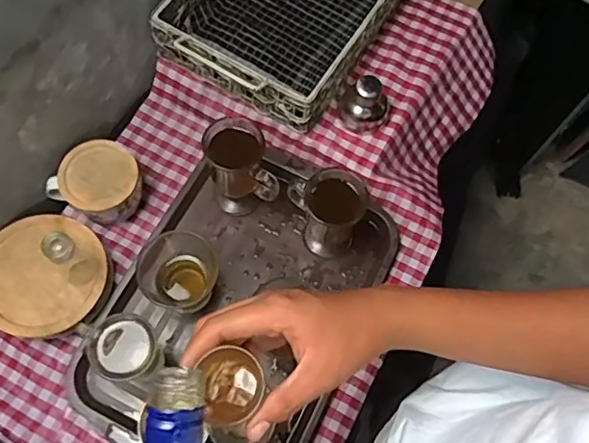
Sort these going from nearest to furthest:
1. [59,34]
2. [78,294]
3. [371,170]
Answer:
[59,34] → [78,294] → [371,170]

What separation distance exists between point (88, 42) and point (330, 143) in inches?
13.17

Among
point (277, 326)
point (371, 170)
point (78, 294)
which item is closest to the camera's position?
point (277, 326)

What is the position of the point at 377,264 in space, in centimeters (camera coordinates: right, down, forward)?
(11.5, 5.9, 77.6)

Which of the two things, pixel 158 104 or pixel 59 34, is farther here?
pixel 158 104

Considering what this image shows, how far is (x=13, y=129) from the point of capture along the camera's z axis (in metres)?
0.641

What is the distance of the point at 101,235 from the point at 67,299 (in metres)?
0.108

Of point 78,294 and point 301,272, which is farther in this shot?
point 301,272

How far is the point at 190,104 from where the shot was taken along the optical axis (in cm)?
82.4

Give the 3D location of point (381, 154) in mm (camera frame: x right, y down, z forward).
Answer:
(122, -93, 786)

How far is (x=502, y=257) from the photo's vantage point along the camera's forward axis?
5.110 ft

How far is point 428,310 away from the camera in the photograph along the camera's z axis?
1.290ft

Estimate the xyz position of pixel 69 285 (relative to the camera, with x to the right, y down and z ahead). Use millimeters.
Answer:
(-277, 79, 692)

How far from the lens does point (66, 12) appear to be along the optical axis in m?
0.624

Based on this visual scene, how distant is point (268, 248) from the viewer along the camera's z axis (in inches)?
30.65

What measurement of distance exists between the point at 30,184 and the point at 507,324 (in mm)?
595

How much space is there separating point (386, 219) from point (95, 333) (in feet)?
1.326

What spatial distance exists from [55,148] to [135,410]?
343 mm

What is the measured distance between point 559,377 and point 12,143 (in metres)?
0.609

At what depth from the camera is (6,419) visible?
668 mm

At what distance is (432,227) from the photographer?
781mm

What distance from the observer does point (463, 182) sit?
1539mm
